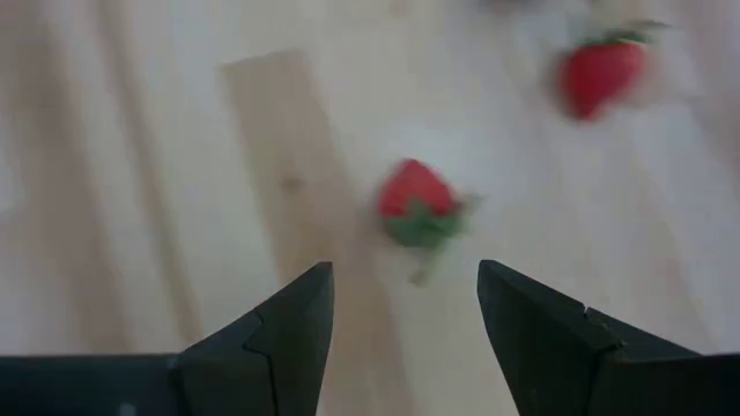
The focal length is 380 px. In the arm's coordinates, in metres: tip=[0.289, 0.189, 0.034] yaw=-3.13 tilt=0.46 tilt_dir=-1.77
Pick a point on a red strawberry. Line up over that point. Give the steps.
Red strawberry: at (415, 201)
Where the gripper would land: (383, 265)
Offset right in the image ~ 0.007 m
Offset up in the image ~ 0.023 m
Image right, in the arm's axes = (cos(yaw), sin(yaw)) = (cos(-3.13), sin(-3.13)) = (-1.000, -0.012)
Image up, in the arm's axes = (-sin(yaw), cos(yaw)) = (0.012, -1.000)
Move = offset right * image right + offset up * image up = 0.007 * (-1.000, -0.012) + 0.023 * (0.012, -1.000) = (-0.007, -0.023) m
Goal = tip + move = (0.289, 0.189) + (-0.007, -0.023) = (0.282, 0.166) m
Length of the move = sqrt((-0.007)**2 + (-0.023)**2) = 0.024 m
Lined up before the move (within 0.02 m)? 0.024 >= 0.02, so no
